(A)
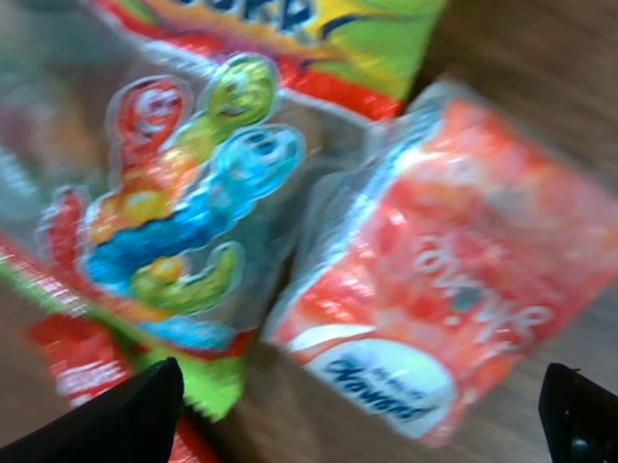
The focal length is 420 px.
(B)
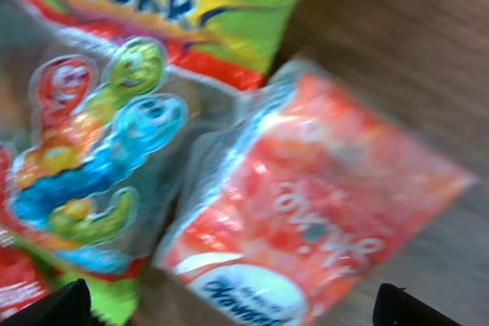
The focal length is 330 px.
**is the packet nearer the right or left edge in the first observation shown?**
right

